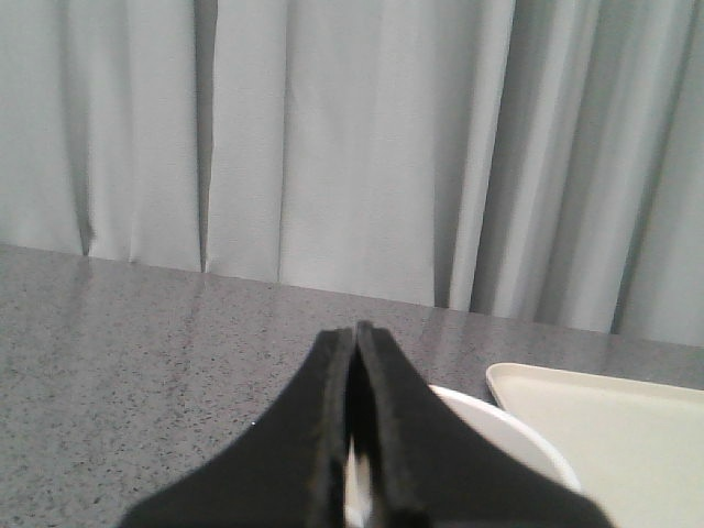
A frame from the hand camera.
checking depth order, the spot at pixel x=600, y=482 or the spot at pixel x=66, y=223 nearer the camera?
=> The spot at pixel x=600, y=482
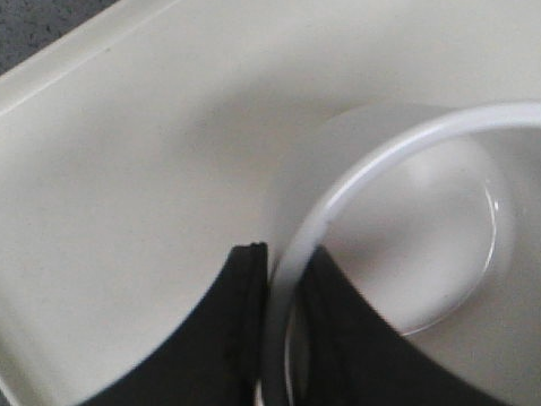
checking depth order, the spot at pixel x=177, y=347 or the spot at pixel x=311, y=118 nearer the camera?
=> The spot at pixel x=177, y=347
